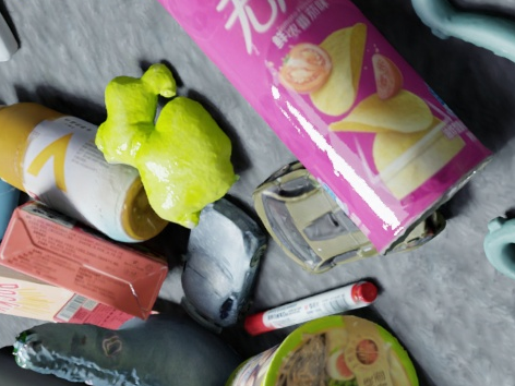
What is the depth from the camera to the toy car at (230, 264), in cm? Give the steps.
Opposite edges: (237, 204), (203, 325)
True size across the view ≈ 9.0 cm
Size in the image = sqrt((237 - 203)^2 + (325 - 204)^2) = 126 px
Focal length ≈ 1000 px
Depth = focal length * true size / size in the image = 1000 * 9.0 / 126 = 71.4 cm
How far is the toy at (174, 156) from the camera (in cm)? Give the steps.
Opposite edges: (109, 83), (218, 200)
True size across the view ≈ 10.2 cm
Size in the image = sqrt((218 - 109)^2 + (200 - 83)^2) = 160 px
Depth = focal length * true size / size in the image = 1000 * 10.2 / 160 = 63.8 cm
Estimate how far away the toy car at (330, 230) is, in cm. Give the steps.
Opposite edges: (258, 185), (422, 244)
True size across the view ≈ 10.0 cm
Size in the image = sqrt((422 - 258)^2 + (244 - 185)^2) = 174 px
Depth = focal length * true size / size in the image = 1000 * 10.0 / 174 = 57.5 cm
